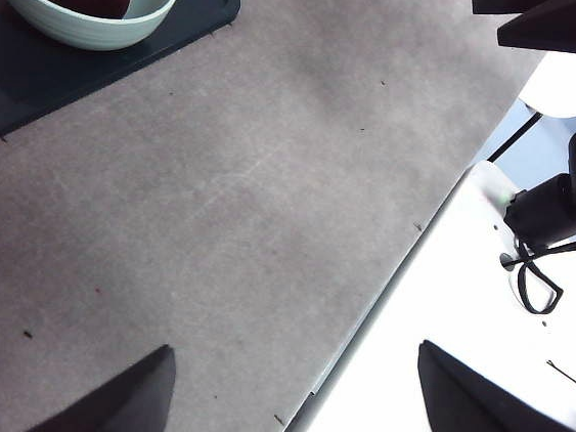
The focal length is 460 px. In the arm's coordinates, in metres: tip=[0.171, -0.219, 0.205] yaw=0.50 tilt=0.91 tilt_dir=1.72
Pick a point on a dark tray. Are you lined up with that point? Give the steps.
Dark tray: pixel (20, 75)
Spot straight below the gripper: (170, 428)
Error right in the image ≈ -0.125 m
Error up in the image ≈ 0.206 m
Image right, in the arm's axes = (cos(yaw), sin(yaw)) = (cos(0.50), sin(0.50)) = (0.878, 0.479)
Image up, in the arm's axes = (-sin(yaw), cos(yaw)) = (-0.479, 0.878)
Move = error right · image right + error up · image up = -0.125 · (0.878, 0.479) + 0.206 · (-0.479, 0.878) = (-0.208, 0.121) m
Goal = tip + move = (0.171, -0.219) + (-0.208, 0.121) = (-0.037, -0.098) m
Distance to move = √((-0.208)² + 0.121²) = 0.241 m
Lined up (within 0.02 m)? 0.241 ≥ 0.02, so no
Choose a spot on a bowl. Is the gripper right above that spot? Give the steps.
Bowl: pixel (82, 31)
Spot straight below the gripper: (170, 428)
Error right in the image ≈ -0.091 m
Error up in the image ≈ 0.216 m
Image right, in the arm's axes = (cos(yaw), sin(yaw)) = (cos(0.50), sin(0.50)) = (0.878, 0.479)
Image up, in the arm's axes = (-sin(yaw), cos(yaw)) = (-0.479, 0.878)
Move = error right · image right + error up · image up = -0.091 · (0.878, 0.479) + 0.216 · (-0.479, 0.878) = (-0.183, 0.146) m
Goal = tip + move = (0.171, -0.219) + (-0.183, 0.146) = (-0.012, -0.073) m
Distance to move = √((-0.183)² + 0.146²) = 0.234 m
Lined up (within 0.02 m)? 0.234 ≥ 0.02, so no
